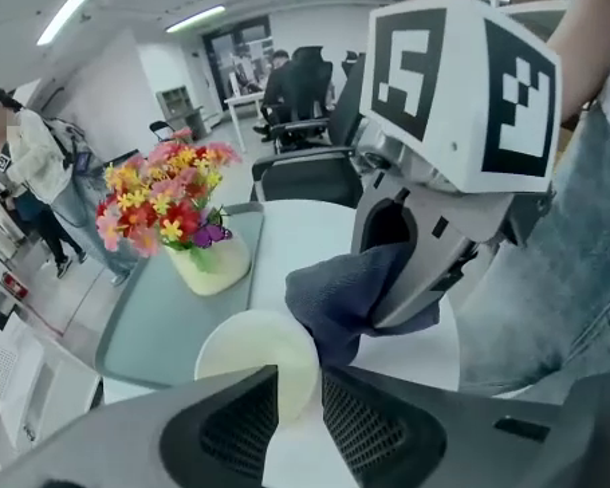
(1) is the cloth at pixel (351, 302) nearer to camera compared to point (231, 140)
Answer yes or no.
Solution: Yes.
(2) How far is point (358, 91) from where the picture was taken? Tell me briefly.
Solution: It's 24.3 inches away.
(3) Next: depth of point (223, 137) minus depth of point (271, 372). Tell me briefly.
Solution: Point (223, 137) is farther by 136.9 inches.
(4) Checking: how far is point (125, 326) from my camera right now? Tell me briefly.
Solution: That's 8.8 inches.
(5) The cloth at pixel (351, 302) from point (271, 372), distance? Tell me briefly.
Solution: The distance is about 2.6 inches.
